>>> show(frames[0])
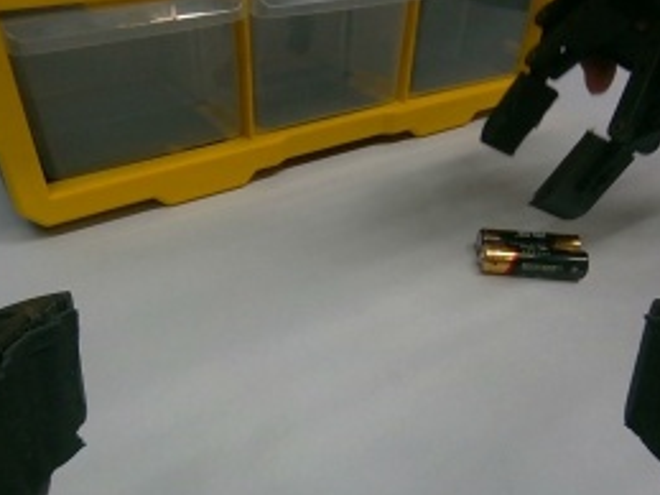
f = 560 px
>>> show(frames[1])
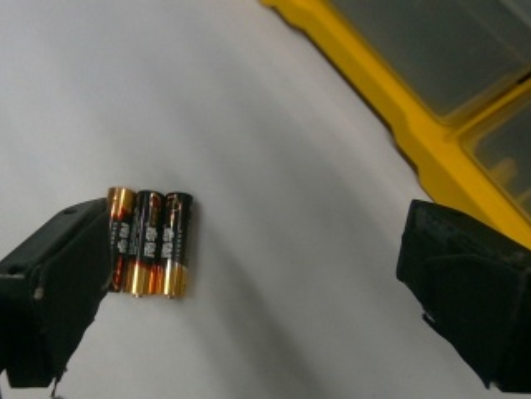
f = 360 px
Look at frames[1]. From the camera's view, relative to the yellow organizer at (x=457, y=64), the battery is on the left.
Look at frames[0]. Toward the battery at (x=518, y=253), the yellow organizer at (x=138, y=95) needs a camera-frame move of 191 millimetres to the right, 84 millimetres down and 17 millimetres back.
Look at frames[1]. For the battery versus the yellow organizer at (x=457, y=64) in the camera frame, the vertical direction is down.
